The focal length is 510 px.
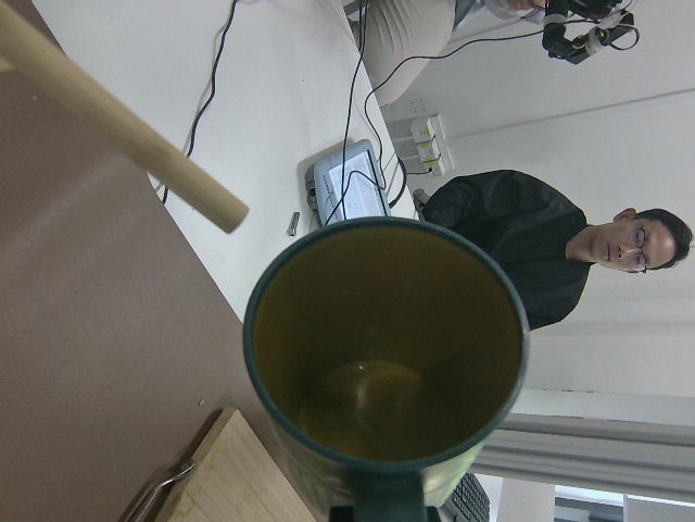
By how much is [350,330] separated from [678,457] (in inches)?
12.45

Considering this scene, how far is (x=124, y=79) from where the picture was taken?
0.532 metres

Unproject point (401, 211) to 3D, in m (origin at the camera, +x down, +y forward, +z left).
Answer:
(-0.115, 1.104, -0.116)

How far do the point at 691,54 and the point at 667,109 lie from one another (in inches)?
8.22

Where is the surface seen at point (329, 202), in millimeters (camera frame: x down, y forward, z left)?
(-99, 815, 30)

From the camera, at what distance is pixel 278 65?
2.536 feet

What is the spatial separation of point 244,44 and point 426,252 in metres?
0.653

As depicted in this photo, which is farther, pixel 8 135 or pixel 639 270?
pixel 639 270

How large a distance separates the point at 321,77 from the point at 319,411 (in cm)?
78.2

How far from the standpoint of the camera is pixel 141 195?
0.421 metres

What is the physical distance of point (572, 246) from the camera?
1583 millimetres

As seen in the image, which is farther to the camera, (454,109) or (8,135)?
(454,109)

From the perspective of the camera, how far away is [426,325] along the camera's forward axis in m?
0.178

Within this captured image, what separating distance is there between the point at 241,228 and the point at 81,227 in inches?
11.94

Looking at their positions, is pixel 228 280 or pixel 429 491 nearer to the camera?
pixel 429 491

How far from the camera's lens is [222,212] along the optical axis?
13.4cm

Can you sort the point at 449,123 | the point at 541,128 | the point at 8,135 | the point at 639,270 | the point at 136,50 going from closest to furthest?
the point at 8,135, the point at 136,50, the point at 639,270, the point at 541,128, the point at 449,123

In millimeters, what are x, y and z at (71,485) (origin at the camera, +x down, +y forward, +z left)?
(156, 355, 195)

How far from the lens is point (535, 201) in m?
1.555

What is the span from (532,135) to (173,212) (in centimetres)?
202.3

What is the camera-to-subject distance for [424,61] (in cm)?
116.4

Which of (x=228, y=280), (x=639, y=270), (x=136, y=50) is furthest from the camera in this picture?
(x=639, y=270)

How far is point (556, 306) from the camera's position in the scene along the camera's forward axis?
1.636m
